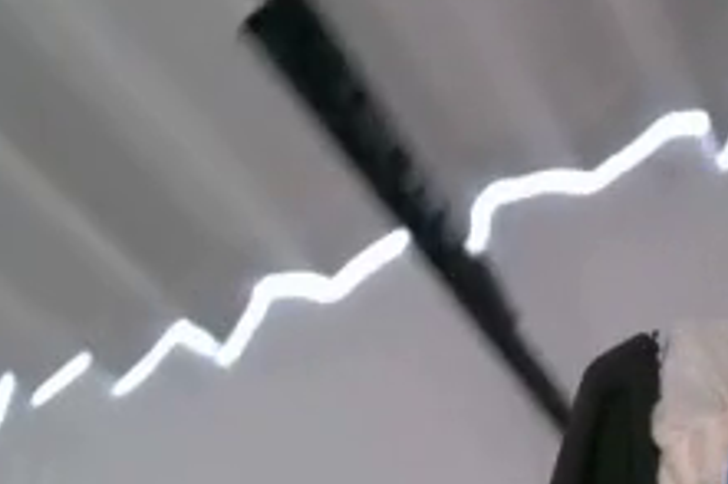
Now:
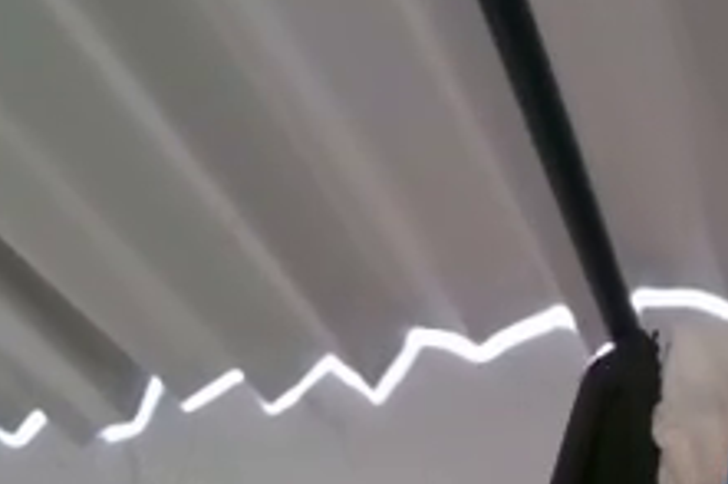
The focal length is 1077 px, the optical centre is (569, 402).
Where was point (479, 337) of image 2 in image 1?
[328, 274]
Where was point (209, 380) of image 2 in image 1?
[56, 367]
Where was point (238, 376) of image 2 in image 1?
[86, 359]
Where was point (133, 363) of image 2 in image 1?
out of view
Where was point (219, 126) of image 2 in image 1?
out of view
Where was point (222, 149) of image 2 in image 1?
out of view
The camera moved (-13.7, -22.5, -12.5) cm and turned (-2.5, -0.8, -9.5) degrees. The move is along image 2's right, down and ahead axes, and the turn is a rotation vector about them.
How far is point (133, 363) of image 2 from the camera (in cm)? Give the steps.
Match in image 1: out of view, so can't triangulate
Depth by eye ~ 178.0 cm
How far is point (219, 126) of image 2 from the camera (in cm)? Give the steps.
Match in image 1: out of view, so can't triangulate
Depth by eye ~ 134.8 cm
